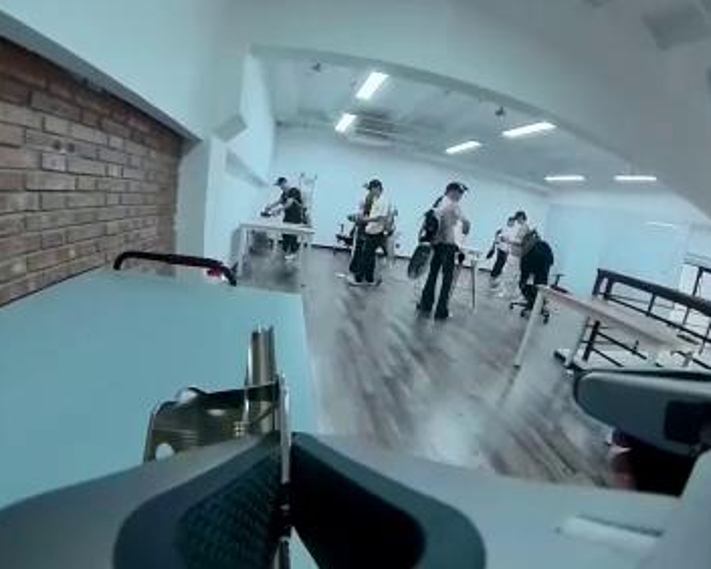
- Tell me how far it is between the spot at pixel (453, 267) and the spot at pixel (120, 29). Answer in meters. Just the number.
= 3.69
- Which has the larger distance to the camera, the spot at pixel (140, 170) or the spot at pixel (453, 267)?
= spot at pixel (453, 267)
- From the camera's point of view, how much farther is the spot at pixel (503, 170) than the spot at pixel (328, 69) (meters)? Just the number.
= 1.48
